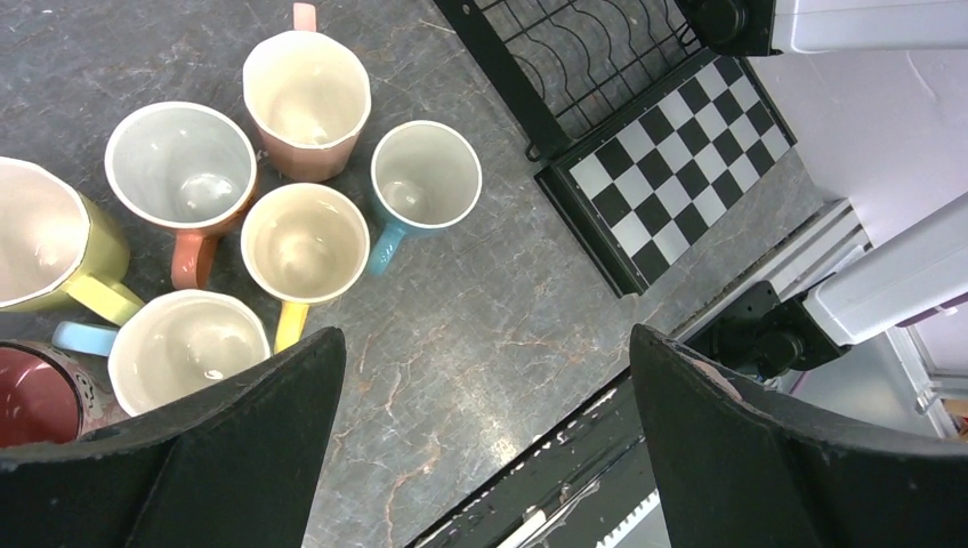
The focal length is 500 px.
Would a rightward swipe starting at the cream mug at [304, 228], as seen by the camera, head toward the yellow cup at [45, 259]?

no

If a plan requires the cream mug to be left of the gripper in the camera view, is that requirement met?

yes

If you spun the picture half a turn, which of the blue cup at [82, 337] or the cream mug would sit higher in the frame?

the blue cup

